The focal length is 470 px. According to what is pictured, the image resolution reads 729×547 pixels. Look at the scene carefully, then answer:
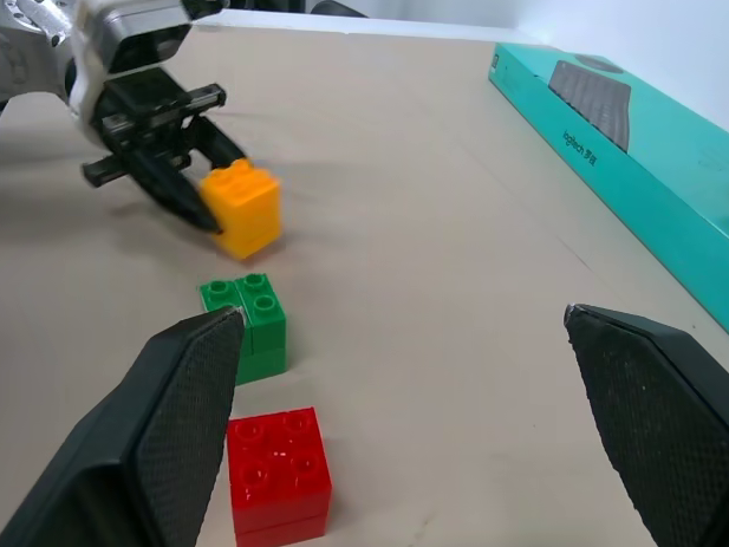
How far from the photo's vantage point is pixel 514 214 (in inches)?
14.19

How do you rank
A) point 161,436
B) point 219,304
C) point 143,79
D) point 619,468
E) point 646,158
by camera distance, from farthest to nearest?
1. point 646,158
2. point 143,79
3. point 219,304
4. point 619,468
5. point 161,436

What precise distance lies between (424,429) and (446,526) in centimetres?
4.0

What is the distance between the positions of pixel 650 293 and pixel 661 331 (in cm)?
26.7

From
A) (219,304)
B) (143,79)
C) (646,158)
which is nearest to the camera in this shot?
(219,304)

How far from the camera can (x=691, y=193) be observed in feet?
1.127

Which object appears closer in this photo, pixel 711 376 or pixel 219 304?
pixel 711 376

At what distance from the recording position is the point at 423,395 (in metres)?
0.217

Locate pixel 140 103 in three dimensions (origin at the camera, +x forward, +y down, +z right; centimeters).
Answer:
(24.8, -9.1, -12.0)

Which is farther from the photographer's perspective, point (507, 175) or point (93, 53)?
point (507, 175)

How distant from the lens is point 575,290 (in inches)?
11.66

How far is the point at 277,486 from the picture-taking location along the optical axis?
14.2 centimetres

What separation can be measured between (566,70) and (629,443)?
578 mm

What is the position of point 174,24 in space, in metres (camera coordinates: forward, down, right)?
(0.223, -0.121, -0.092)

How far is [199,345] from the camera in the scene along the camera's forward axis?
7.6cm

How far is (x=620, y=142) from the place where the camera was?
40.3cm

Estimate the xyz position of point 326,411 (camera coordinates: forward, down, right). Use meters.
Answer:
(0.205, 0.061, -0.016)

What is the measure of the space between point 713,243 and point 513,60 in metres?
0.349

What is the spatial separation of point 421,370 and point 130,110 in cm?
20.3

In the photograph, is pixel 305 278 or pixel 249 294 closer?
pixel 249 294

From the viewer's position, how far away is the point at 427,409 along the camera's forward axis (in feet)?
0.691

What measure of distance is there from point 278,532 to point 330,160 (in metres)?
0.288

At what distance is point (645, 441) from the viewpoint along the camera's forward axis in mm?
74
